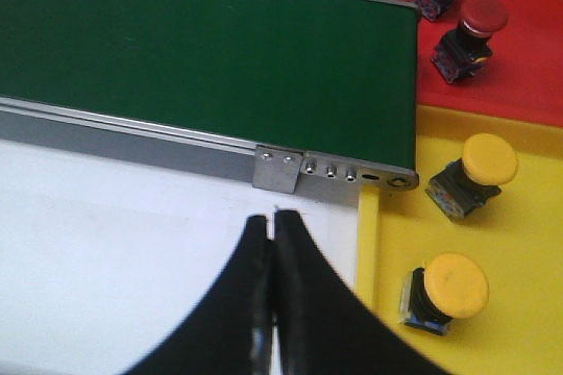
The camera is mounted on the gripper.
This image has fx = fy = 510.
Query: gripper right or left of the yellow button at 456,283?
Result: Left.
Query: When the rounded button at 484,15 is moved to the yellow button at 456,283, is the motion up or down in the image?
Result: Down.
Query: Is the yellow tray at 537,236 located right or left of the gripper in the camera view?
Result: Right.
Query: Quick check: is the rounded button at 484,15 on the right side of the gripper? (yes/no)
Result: Yes.
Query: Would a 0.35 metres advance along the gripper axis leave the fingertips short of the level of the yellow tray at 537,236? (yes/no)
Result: No.
